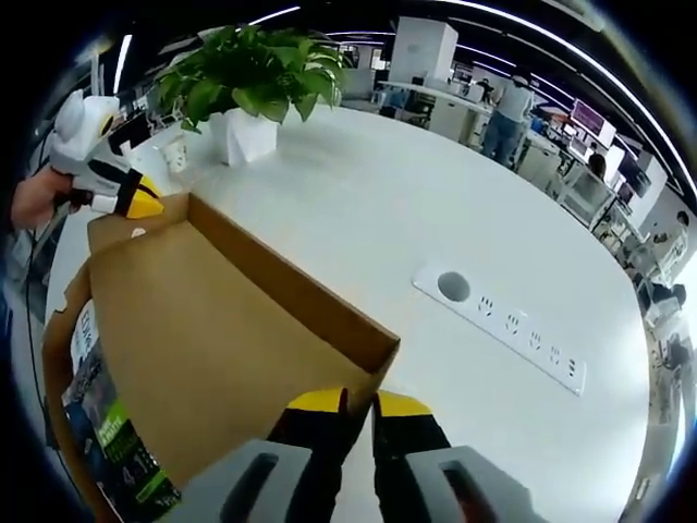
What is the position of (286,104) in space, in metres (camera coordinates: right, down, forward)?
(-0.123, -0.305, 0.293)

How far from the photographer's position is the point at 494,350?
0.673 ft

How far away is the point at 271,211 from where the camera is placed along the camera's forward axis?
0.963ft

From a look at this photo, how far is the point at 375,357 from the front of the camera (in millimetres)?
155

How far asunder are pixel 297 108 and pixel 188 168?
294 millimetres

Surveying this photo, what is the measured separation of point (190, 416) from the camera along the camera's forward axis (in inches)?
4.17

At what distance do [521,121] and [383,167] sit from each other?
2.25m

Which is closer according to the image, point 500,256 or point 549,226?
point 500,256

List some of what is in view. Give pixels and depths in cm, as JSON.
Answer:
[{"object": "lid", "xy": [207, 327], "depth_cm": 15.4}]

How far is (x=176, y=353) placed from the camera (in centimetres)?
13.2

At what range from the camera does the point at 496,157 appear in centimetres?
183.9

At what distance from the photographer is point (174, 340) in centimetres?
13.8

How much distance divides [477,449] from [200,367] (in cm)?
24.0

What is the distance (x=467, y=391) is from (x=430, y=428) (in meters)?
0.14

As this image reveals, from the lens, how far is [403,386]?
180mm

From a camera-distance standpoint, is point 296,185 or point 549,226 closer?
point 296,185

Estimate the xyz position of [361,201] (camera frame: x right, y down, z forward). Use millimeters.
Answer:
(4, -118, 324)

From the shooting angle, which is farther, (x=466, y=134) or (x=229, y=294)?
(x=466, y=134)
